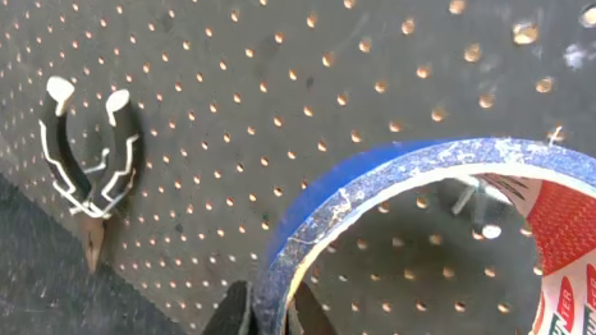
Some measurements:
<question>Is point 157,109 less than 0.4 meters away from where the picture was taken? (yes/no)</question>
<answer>Yes</answer>
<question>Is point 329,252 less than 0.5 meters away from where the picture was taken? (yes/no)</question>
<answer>Yes</answer>
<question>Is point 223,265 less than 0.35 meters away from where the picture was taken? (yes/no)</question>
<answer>Yes</answer>
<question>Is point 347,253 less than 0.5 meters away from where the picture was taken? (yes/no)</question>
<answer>Yes</answer>
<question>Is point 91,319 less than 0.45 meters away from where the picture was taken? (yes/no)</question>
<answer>Yes</answer>
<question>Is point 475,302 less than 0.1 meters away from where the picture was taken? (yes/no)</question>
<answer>No</answer>
